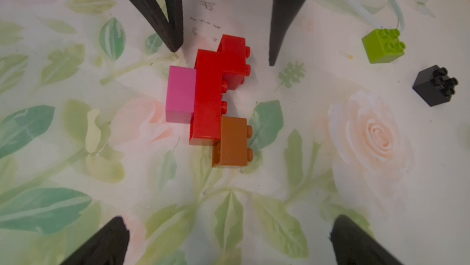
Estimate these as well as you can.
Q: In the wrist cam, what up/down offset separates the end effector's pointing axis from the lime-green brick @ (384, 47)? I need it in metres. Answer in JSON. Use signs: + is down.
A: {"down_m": -0.034}
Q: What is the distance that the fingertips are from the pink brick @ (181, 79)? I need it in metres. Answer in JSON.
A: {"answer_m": 0.091}
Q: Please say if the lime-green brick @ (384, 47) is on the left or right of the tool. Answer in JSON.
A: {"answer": "right"}
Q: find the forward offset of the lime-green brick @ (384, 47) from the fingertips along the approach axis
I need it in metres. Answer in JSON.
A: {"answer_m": 0.175}
